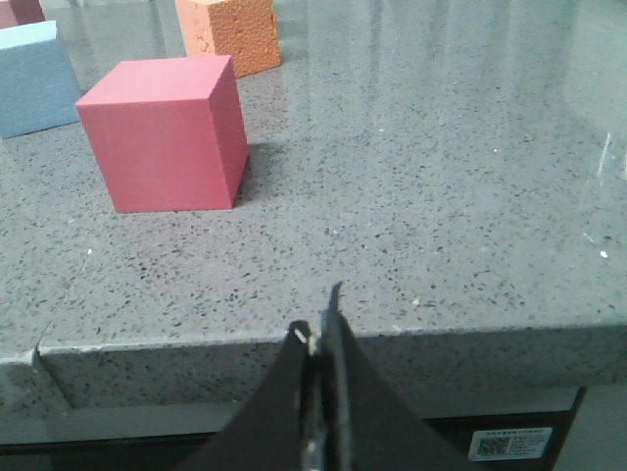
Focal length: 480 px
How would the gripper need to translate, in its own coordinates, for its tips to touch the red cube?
Left: 0.071 m / up: 0.032 m / forward: 0.127 m

